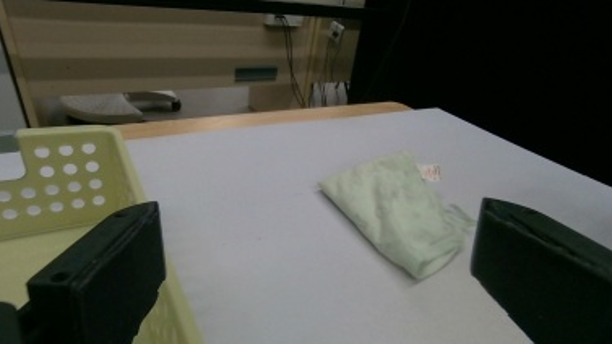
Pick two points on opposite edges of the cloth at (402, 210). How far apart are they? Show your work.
Physical size: about 12.9 cm
Opposite edges: (361, 166), (450, 261)
Apparent size = sqrt((450 - 361)^2 + (261 - 166)^2) = 130 px
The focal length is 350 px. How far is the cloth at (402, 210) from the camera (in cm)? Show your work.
Depth = focal length * physical size / apparent size = 350 * 12.9 / 130 = 34.7 cm
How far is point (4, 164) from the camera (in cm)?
35.2
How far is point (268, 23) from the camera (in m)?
1.483
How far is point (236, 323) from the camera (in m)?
0.233
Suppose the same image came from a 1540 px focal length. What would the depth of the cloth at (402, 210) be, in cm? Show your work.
Depth = focal length * physical size / apparent size = 1540 * 12.9 / 130 = 152.8 cm
